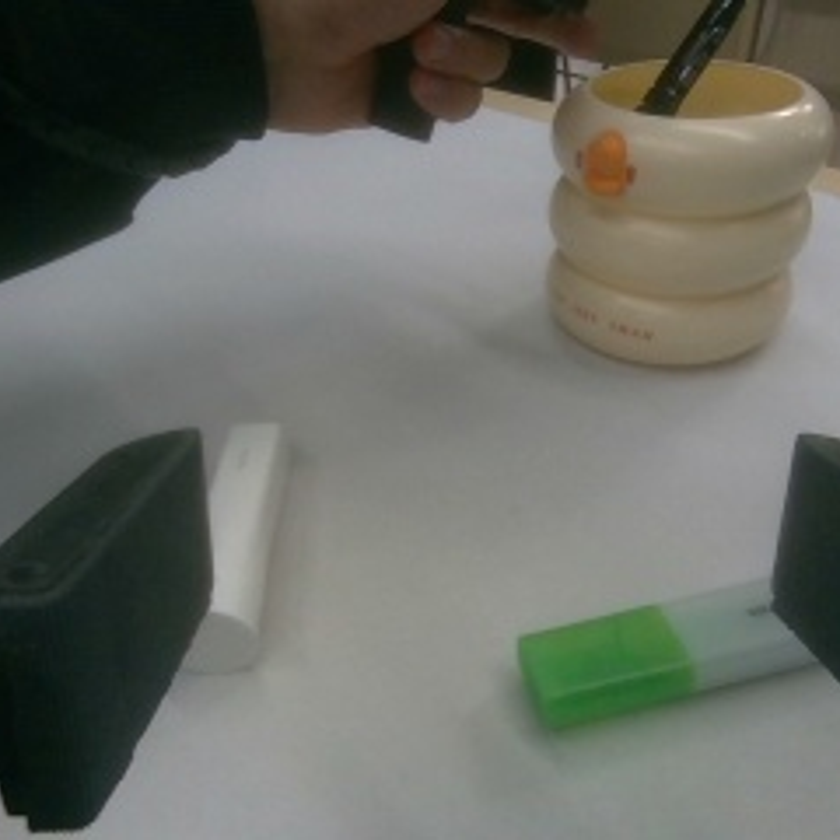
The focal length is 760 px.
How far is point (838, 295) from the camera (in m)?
0.350
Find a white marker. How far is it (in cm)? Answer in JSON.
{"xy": [236, 533], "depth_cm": 22.7}
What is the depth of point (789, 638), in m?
0.196
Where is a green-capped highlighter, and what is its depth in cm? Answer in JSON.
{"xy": [652, 652], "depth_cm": 19.3}
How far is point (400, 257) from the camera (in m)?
0.401
